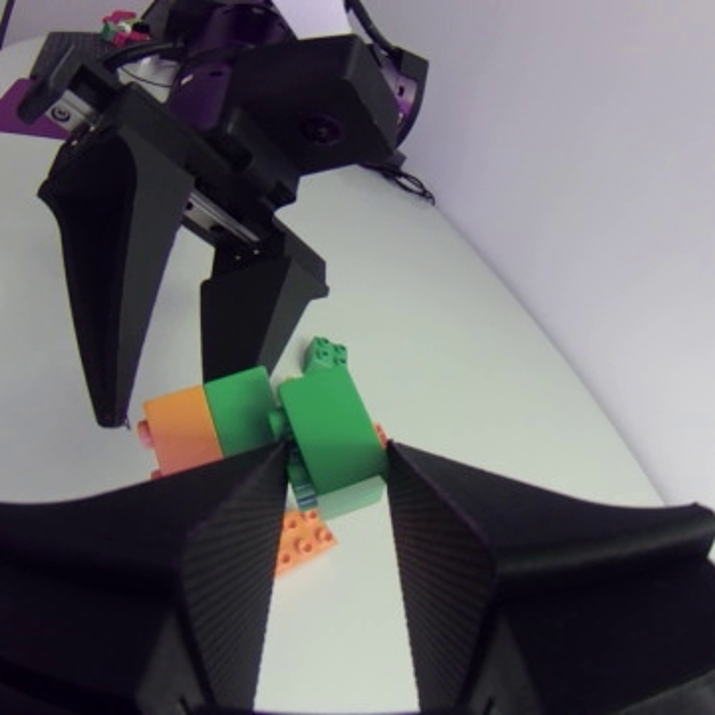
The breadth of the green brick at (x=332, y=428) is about 2.1 centimeters.
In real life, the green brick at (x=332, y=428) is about 3.4 centimeters long.
